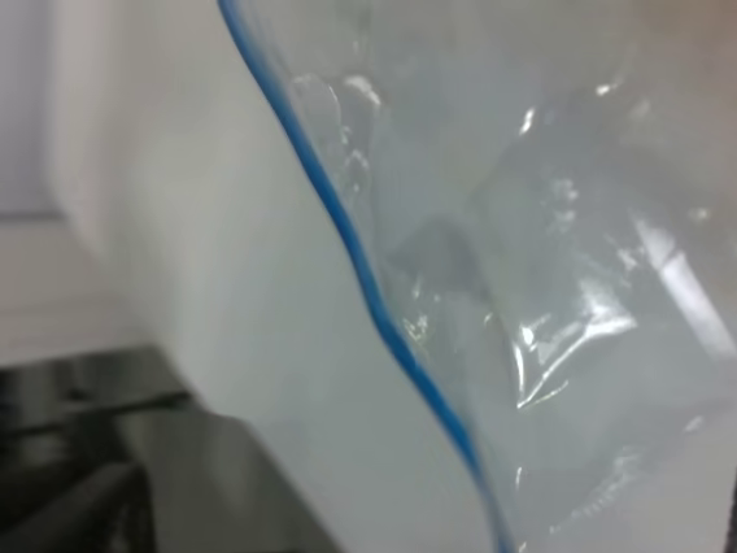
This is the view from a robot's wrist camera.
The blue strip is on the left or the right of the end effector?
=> left
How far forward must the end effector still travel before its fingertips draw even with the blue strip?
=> 32.1 centimeters
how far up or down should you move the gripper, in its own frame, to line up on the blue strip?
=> up: 3.7 centimeters
